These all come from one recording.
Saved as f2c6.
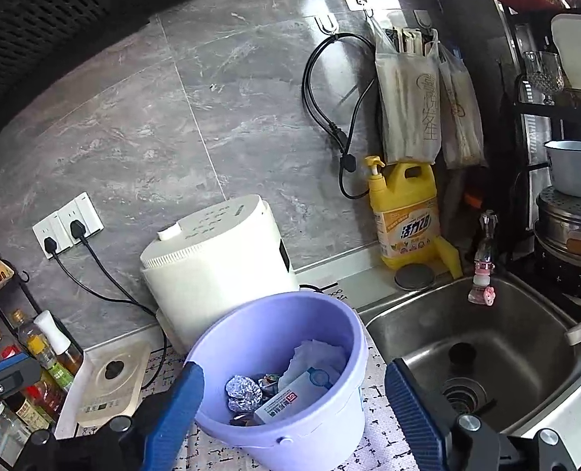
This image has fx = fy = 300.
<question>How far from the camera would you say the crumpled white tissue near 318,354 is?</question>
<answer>337 millimeters</answer>
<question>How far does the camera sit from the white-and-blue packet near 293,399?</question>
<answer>285 millimeters</answer>
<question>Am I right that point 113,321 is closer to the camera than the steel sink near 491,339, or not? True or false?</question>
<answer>false</answer>
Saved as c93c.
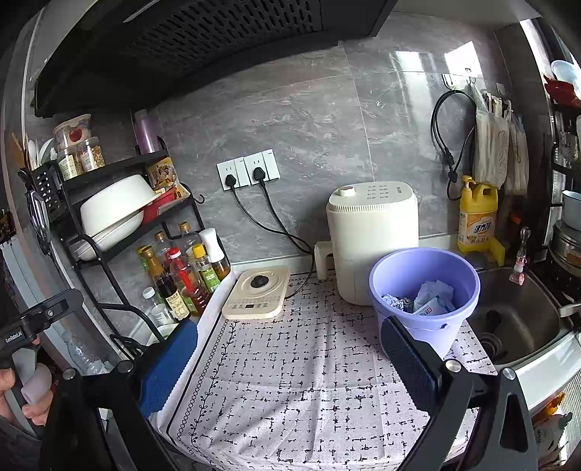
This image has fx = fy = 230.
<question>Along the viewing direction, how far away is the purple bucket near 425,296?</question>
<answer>385 millimeters</answer>
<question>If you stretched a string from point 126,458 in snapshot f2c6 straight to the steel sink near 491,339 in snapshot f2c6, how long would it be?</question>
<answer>673 millimeters</answer>
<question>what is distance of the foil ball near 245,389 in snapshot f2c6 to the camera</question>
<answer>325 millimeters</answer>
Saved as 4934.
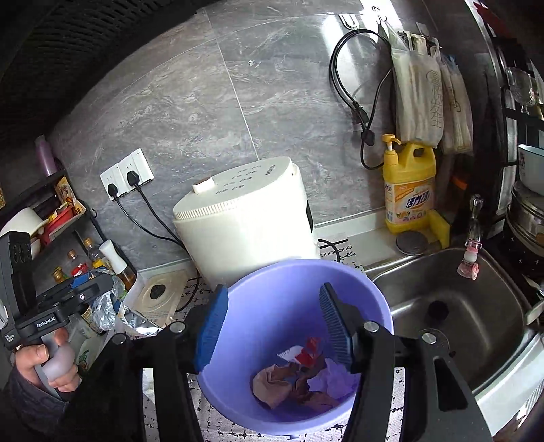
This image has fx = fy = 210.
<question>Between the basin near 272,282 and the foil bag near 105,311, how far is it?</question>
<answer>203 millimeters</answer>
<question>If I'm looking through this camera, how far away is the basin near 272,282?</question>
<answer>260 millimeters</answer>
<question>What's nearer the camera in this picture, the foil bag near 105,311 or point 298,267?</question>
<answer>the foil bag near 105,311</answer>
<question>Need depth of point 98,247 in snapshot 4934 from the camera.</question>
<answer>508 millimeters</answer>
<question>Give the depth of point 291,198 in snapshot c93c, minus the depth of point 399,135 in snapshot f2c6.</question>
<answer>149 millimeters</answer>
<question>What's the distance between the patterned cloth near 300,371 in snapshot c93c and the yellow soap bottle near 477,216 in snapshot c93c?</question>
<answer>639 millimeters</answer>
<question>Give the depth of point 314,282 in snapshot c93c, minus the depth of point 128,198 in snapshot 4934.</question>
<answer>204 millimeters</answer>
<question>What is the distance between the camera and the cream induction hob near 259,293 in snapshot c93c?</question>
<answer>640 millimeters</answer>
